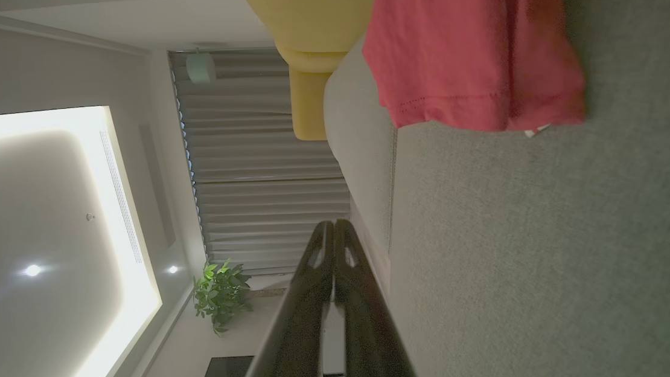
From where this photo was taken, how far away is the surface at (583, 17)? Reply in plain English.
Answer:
The estimated depth of the surface at (583, 17) from the camera is 0.123 m.
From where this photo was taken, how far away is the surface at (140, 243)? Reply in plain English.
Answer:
The estimated depth of the surface at (140, 243) from the camera is 3.083 m.
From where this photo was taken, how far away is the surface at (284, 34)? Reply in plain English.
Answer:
The estimated depth of the surface at (284, 34) from the camera is 1.075 m.
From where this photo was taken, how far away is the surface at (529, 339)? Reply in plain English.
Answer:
The estimated depth of the surface at (529, 339) from the camera is 0.153 m.
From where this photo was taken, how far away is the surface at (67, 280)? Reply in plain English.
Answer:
The estimated depth of the surface at (67, 280) from the camera is 2.259 m.
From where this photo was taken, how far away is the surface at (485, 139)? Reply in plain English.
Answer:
The estimated depth of the surface at (485, 139) from the camera is 0.189 m.
